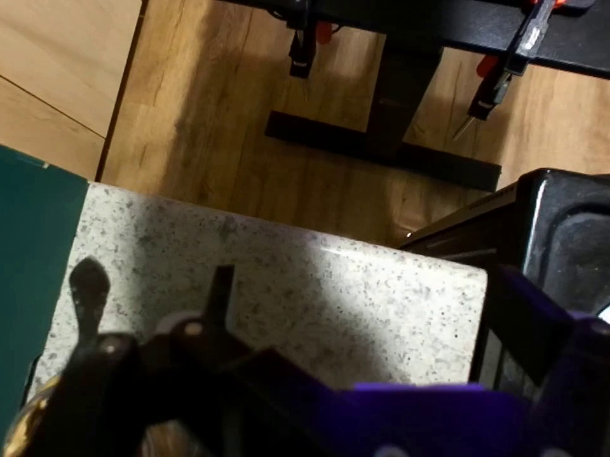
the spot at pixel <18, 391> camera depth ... 0.398 metres.
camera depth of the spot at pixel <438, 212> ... 1.220 metres.
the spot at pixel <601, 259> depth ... 0.369 metres.
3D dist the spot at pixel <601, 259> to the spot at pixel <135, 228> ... 0.389 metres.
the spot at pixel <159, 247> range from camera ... 0.429 metres.
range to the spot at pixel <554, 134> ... 1.262 metres.
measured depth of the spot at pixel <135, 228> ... 0.432 metres.
